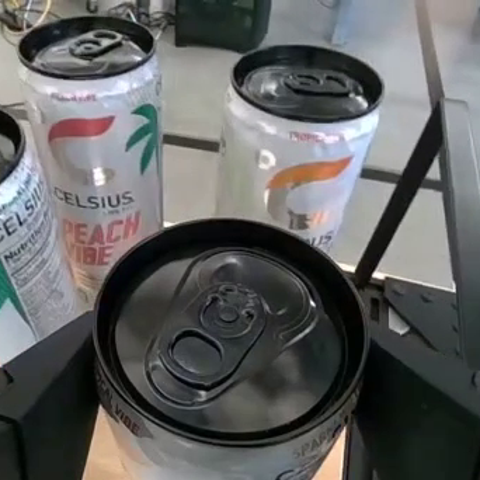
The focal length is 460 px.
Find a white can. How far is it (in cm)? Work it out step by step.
Location: (305, 93)
Opposite edges: (225, 117), (363, 161)
Span in the image = √((363 - 225)² + (161 - 117)²) = 145 px
Actual span ≈ 5.2 cm
Distance = focal length × actual span / span in the image = 460 × 5.2 / 145 = 16.5 cm
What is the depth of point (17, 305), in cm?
15.0
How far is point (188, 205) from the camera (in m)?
1.57
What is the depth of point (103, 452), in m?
0.23
